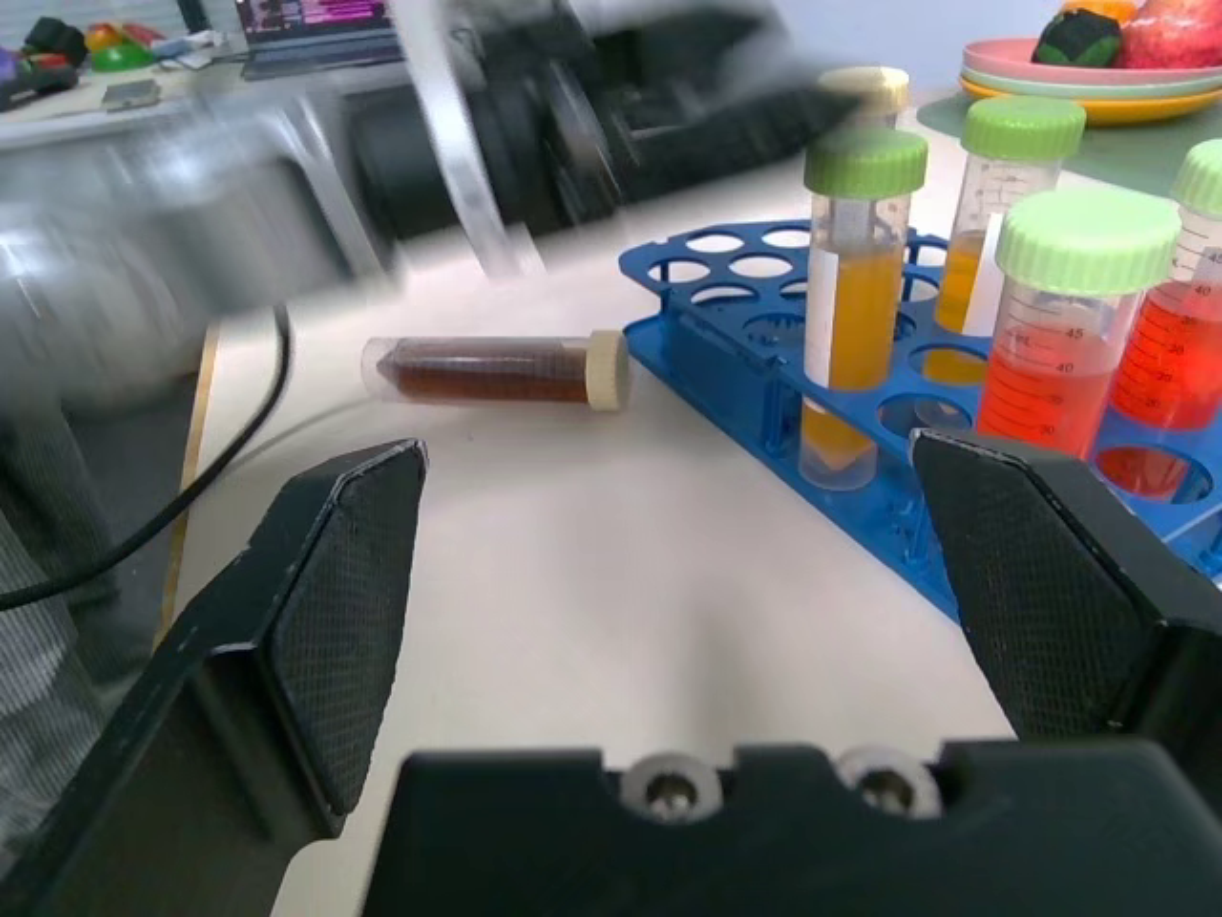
Prompt: Check whether the width of the green cap near 1075,239 is under 0.022 meters.
Response: No.

Prompt: Compute the depth of the green cap near 1075,239 in camera coordinates.
Response: 0.153 meters.

